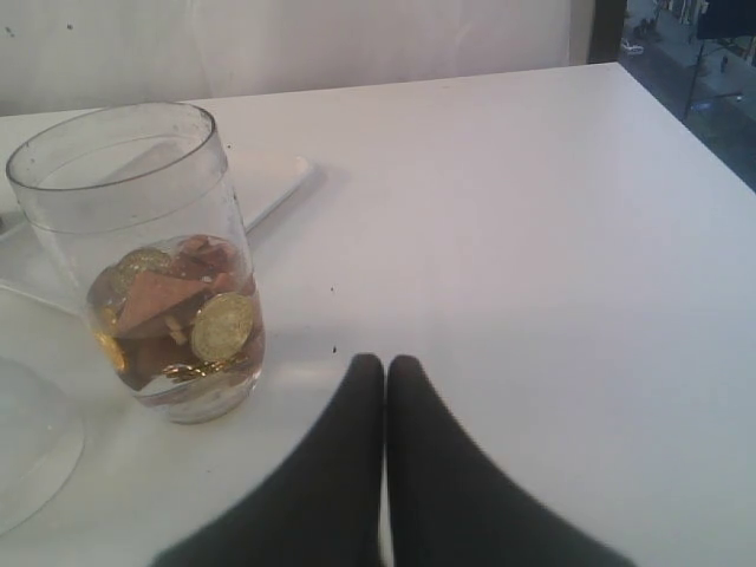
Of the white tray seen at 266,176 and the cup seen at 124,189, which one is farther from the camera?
white tray

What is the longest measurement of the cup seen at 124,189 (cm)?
16.9

